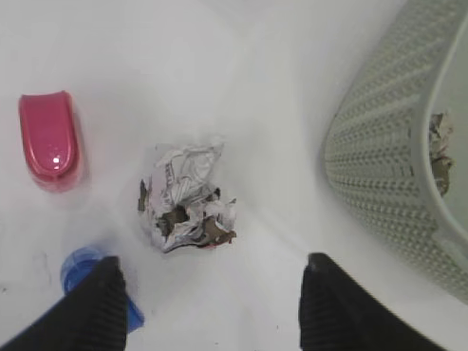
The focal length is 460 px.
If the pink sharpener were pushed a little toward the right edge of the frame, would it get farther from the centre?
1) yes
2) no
2
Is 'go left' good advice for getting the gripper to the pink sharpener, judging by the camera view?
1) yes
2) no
1
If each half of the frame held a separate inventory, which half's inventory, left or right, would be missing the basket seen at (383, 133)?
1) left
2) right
1
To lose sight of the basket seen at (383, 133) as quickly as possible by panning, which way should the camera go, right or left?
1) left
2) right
1
